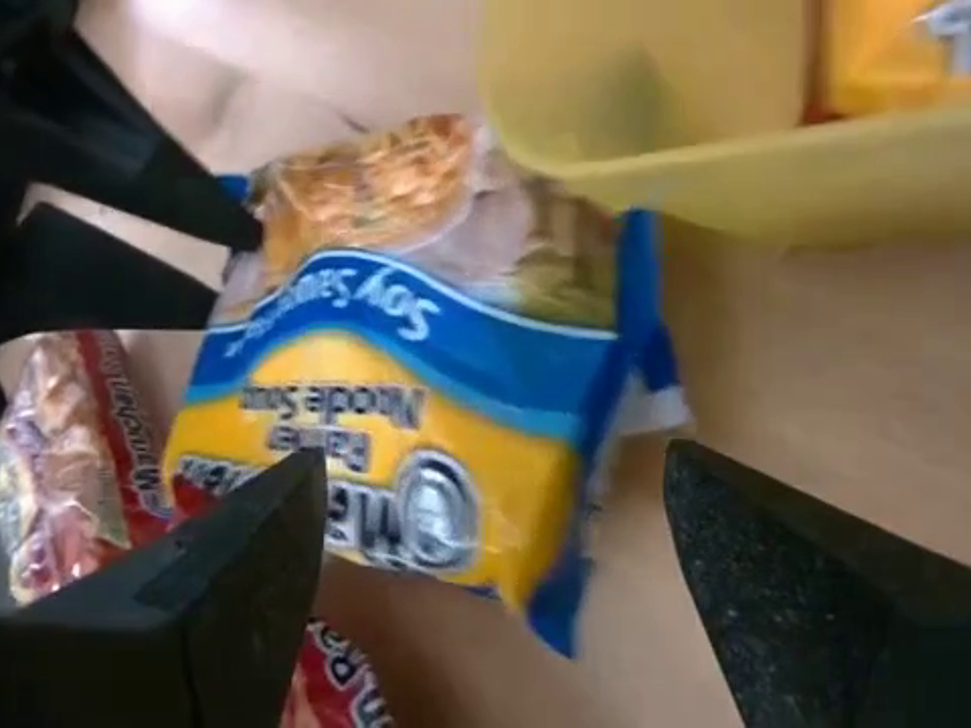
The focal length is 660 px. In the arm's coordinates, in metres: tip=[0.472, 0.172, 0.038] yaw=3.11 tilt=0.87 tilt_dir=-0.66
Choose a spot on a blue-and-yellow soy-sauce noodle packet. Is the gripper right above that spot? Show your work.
Blue-and-yellow soy-sauce noodle packet: at (395, 423)
Where the gripper would land: (528, 476)
Offset right in the picture ≈ -0.030 m
Offset up in the picture ≈ 0.009 m
Picture right, in the arm's axes = (cos(yaw), sin(yaw)) = (cos(3.11), sin(3.11)) = (-1.000, 0.032)
Picture up, in the arm's axes = (-sin(yaw), cos(yaw)) = (-0.032, -1.000)
Move = offset right × picture right + offset up × picture up = -0.030 × (-1.000, 0.032) + 0.009 × (-0.032, -1.000) = (0.030, -0.010) m
Goal = tip + move = (0.472, 0.172) + (0.030, -0.010) = (0.502, 0.162) m
Distance to move = √(0.030² + (-0.010)²) = 0.032 m
Lined up (within 0.02 m)? 0.032 ≥ 0.02, so no
